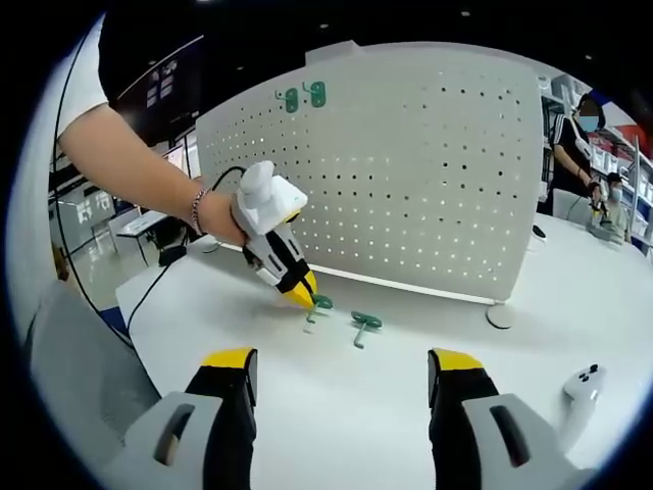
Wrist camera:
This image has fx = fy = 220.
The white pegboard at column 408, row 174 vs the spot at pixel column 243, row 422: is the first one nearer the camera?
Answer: nope
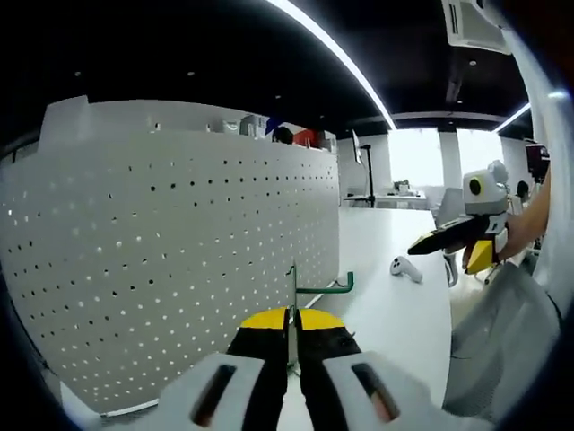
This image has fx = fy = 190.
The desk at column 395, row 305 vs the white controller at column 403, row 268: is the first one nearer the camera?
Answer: yep
